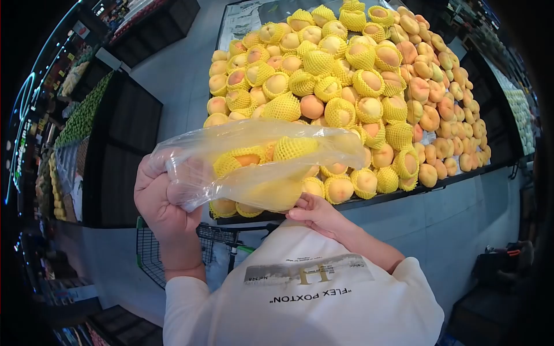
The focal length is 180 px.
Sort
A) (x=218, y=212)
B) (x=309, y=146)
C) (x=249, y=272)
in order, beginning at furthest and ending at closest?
(x=218, y=212)
(x=309, y=146)
(x=249, y=272)

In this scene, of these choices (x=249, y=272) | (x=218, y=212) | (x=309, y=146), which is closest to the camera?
(x=249, y=272)

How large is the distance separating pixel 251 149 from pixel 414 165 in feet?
1.565

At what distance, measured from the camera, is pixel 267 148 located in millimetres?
401

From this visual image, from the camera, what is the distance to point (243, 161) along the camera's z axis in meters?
0.366

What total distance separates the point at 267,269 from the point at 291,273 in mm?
41

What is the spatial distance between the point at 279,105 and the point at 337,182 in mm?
271

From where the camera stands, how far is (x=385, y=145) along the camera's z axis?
464 millimetres

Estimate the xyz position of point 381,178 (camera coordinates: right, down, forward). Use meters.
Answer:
(0.324, 0.001, 0.480)

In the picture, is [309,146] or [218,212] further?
[218,212]

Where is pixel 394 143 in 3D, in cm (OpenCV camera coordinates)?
(36.0, -10.4, 44.9)

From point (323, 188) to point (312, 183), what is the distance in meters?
0.041

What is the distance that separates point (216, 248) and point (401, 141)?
1.121 metres

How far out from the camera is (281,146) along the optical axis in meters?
0.338

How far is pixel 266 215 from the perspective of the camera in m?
0.708

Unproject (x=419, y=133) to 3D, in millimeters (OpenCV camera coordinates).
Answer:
(527, -162, 485)

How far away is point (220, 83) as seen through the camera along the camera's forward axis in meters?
0.609

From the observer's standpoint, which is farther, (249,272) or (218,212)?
(218,212)

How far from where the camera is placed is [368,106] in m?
0.413

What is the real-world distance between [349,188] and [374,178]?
0.304ft

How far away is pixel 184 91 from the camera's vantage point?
164.4 cm

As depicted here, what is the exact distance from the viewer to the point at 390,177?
0.463 meters
